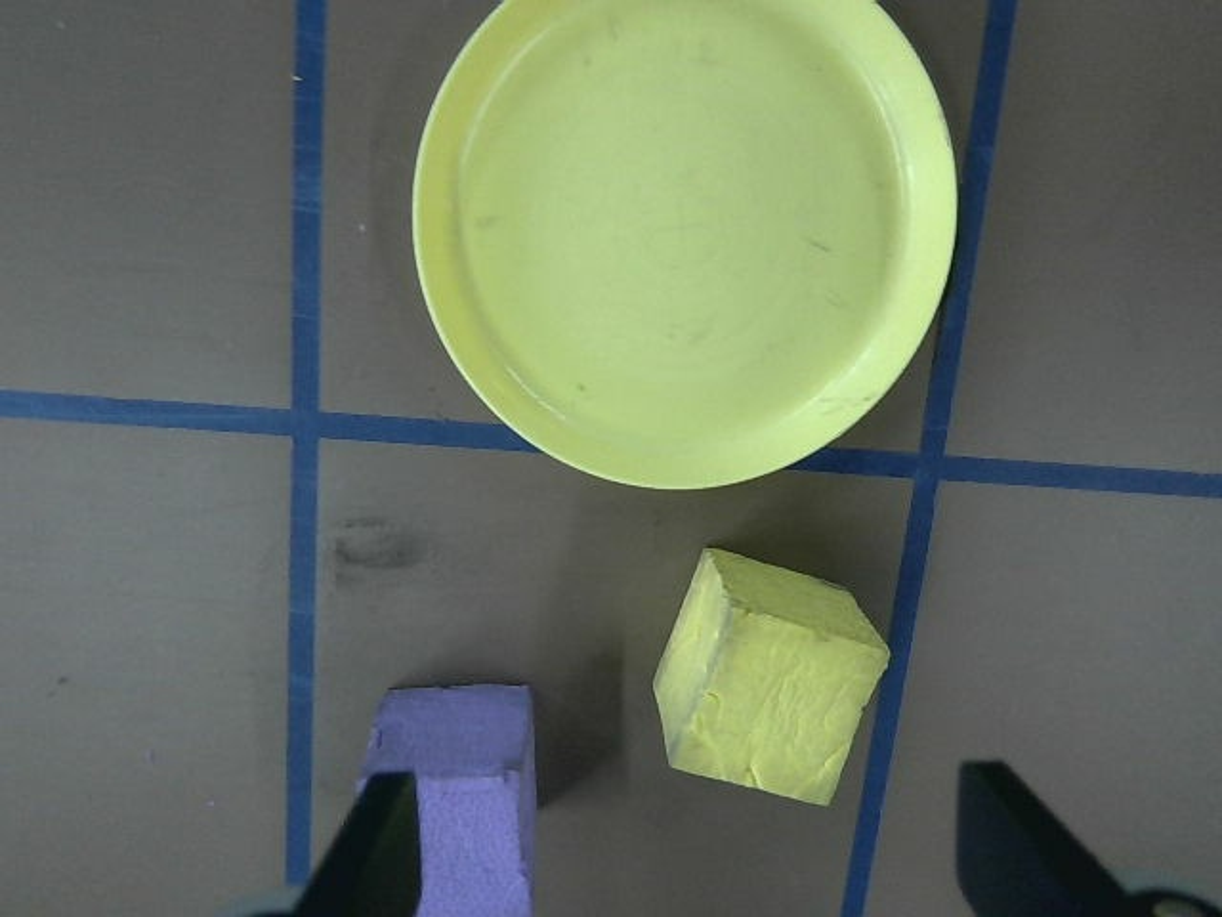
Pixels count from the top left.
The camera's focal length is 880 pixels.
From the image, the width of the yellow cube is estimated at 3 inches.
